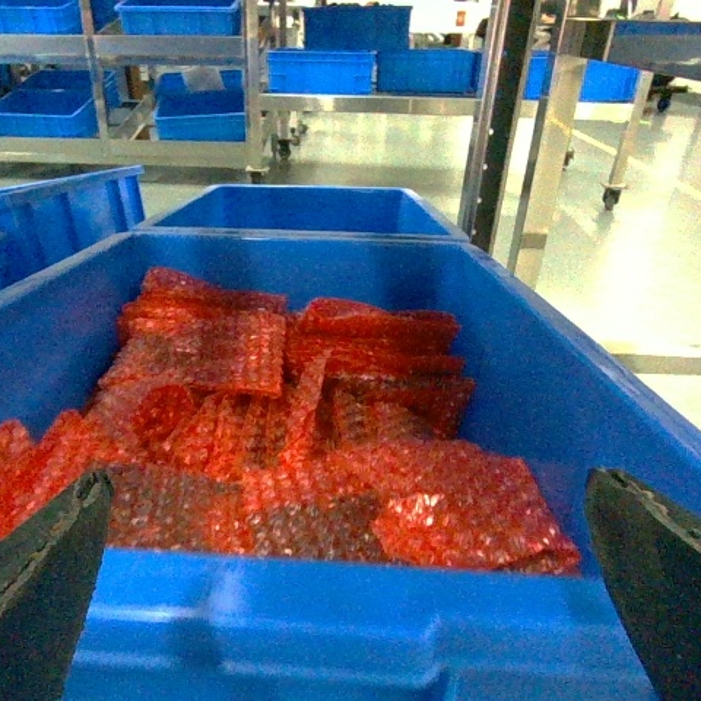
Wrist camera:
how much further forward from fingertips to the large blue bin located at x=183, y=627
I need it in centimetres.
Close to 1.0 centimetres.
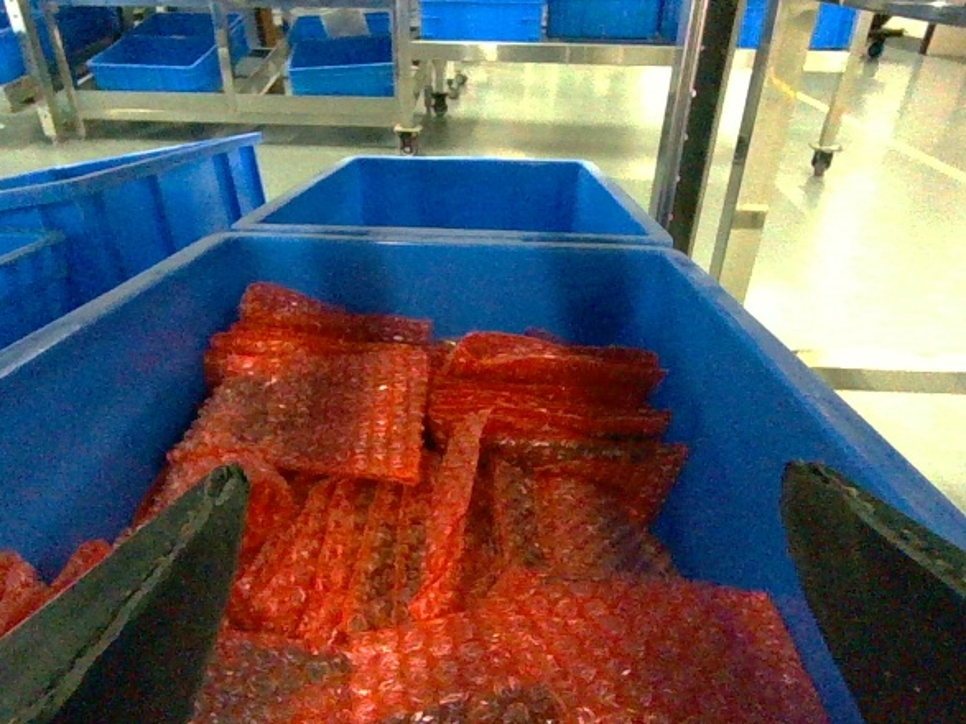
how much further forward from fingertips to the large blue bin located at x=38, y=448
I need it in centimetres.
Close to 14.4 centimetres.
